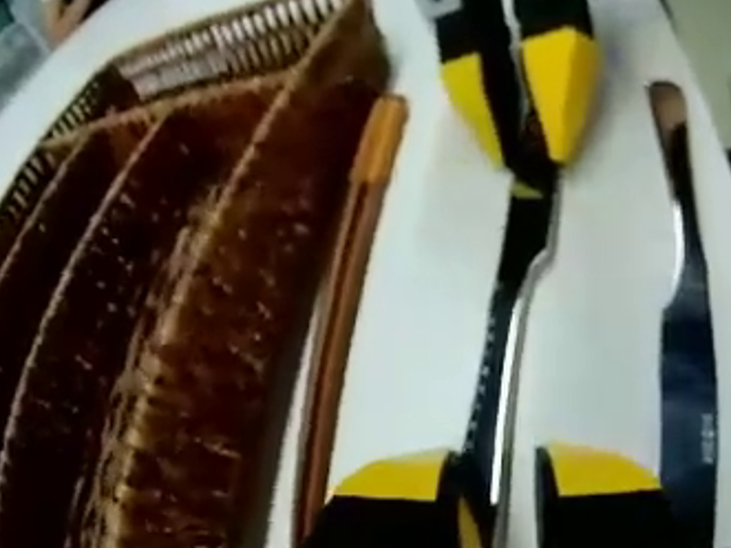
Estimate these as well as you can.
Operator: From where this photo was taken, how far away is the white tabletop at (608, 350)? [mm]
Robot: 126
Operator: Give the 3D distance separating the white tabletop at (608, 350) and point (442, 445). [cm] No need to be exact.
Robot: 6
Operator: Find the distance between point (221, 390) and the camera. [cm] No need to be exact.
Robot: 14
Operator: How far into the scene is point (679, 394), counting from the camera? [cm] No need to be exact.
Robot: 11
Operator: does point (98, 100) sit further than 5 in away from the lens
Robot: yes
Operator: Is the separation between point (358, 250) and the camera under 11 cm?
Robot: no
